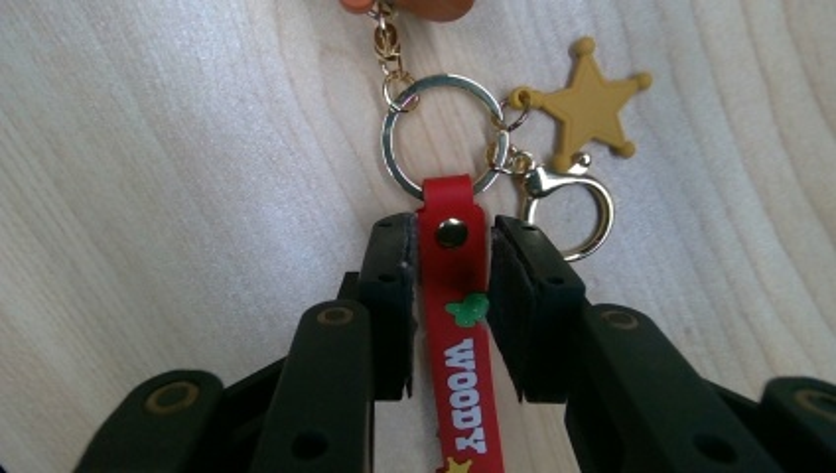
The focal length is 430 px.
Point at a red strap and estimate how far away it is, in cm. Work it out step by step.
Position in the image: (454, 267)
Edges: (427, 327), (484, 323)
Apparent size = sqrt((484 - 427)^2 + (327 - 323)^2) = 57 px
True size ≈ 1.3 cm
Distance = focal length * true size / apparent size = 430 * 1.3 / 57 = 9.8 cm
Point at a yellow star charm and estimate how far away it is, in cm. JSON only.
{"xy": [584, 105], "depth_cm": 10.3}
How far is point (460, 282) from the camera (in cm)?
9.2
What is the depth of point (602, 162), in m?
0.11
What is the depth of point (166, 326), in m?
0.12
